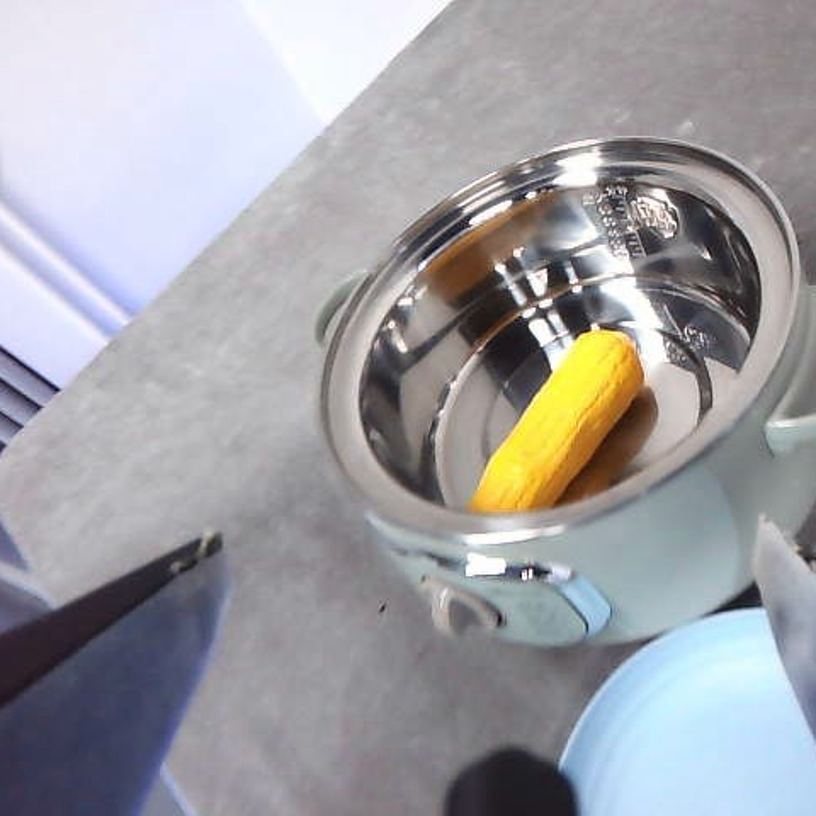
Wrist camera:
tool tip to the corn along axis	23.7 centimeters
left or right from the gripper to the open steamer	right
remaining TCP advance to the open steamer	14.7 centimeters
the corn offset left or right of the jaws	right 3.2 centimeters
